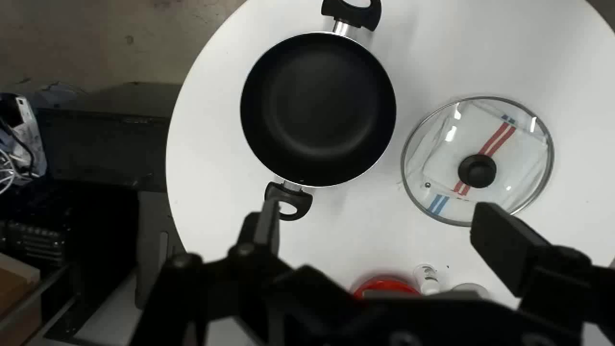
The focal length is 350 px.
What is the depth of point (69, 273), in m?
1.147
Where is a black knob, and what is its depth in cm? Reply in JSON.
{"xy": [477, 171], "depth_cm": 60.9}
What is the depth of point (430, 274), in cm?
75.3
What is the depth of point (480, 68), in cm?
60.4
